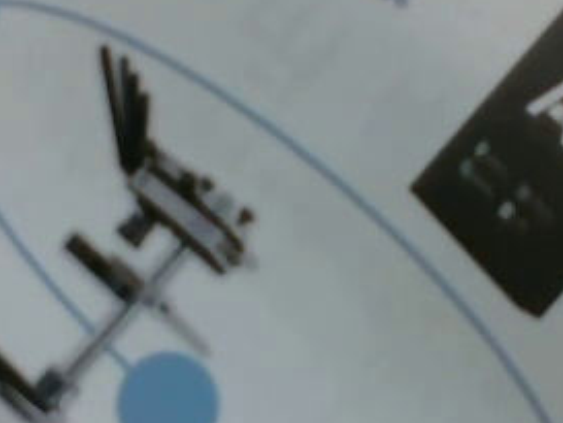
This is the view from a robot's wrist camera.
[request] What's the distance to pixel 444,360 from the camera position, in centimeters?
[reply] Its depth is about 13.1 centimeters.
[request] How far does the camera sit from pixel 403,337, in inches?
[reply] Looks like 5.2 inches.
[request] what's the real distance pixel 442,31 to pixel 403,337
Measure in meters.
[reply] Best guess: 0.034 meters.
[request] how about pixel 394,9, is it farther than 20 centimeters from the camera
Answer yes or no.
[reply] no
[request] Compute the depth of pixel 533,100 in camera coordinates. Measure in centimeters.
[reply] 13.4 centimeters.
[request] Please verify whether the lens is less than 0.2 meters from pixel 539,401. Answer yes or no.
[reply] yes
